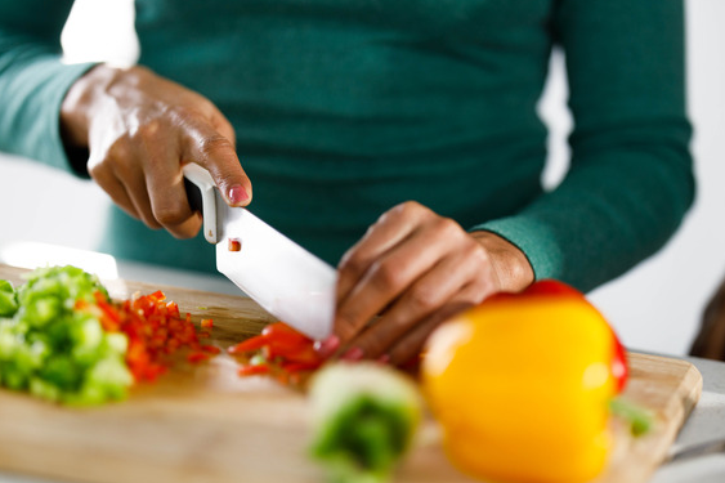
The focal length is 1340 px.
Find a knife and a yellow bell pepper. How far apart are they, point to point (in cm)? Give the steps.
Knife: at (264, 260), depth ≈ 86.6 cm
Yellow bell pepper: at (527, 387), depth ≈ 68.6 cm
Offset in the image plane ≈ 16.1 cm
Depth offset = 86.6 - 68.6 = 18.0 cm
Straight-line distance = sqrt(offset in the image plane^2 + depth offset^2) = sqrt(16.1^2 + 18.0^2) = 24.1 cm
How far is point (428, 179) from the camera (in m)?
1.04
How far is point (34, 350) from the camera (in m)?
0.77
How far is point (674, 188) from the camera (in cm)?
100.6
